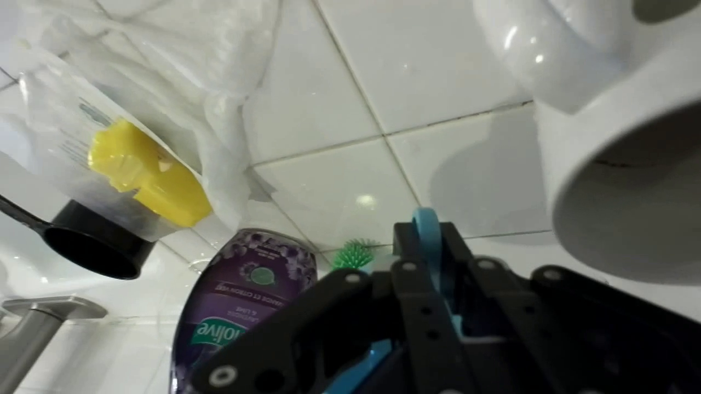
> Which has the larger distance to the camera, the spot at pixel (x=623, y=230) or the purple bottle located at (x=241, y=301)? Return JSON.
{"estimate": "purple bottle located at (x=241, y=301)"}
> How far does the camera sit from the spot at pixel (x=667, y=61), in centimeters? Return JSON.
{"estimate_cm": 9.3}
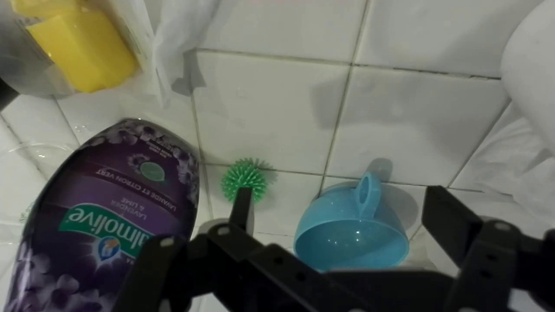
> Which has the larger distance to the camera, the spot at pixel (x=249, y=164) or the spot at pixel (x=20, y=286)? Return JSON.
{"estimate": "spot at pixel (x=249, y=164)"}
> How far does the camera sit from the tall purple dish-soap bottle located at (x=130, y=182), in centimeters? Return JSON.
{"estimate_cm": 22.0}
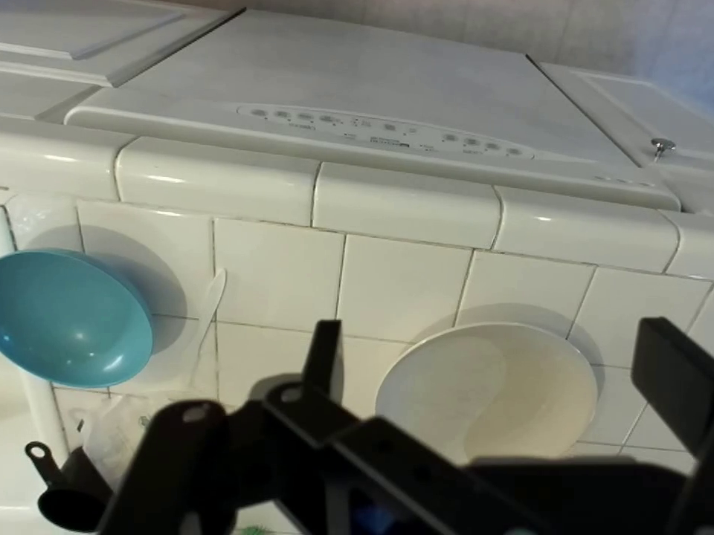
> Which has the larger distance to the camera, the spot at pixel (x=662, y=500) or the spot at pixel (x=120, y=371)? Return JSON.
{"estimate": "spot at pixel (x=120, y=371)"}
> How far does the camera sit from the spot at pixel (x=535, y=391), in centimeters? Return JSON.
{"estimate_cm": 53.4}
